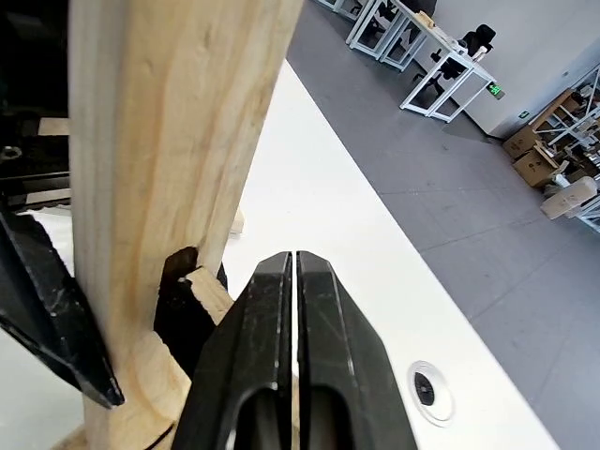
How far does the camera sit from the spot at pixel (294, 184) in millimeters? No need to be exact. Say it as you would aloud. three hundred sixty-two millimetres
What's the camera's distance to the spot at pixel (153, 367) in millimeters? No need to be exact. Say it as you would aloud. one hundred four millimetres
how far is it the spot at pixel (294, 184) to the spot at pixel (337, 213)
Use millimeters. No need to be exact. Say it as you would aloud. sixty-six millimetres
How far is the spot at pixel (452, 410) from me, looking through this camera in millimeters? No need to be exact. Say it as you would aloud. two hundred eighty-three millimetres
Can you see whether the spot at pixel (197, 166) or the spot at pixel (337, 213) is farther from the camera? the spot at pixel (337, 213)
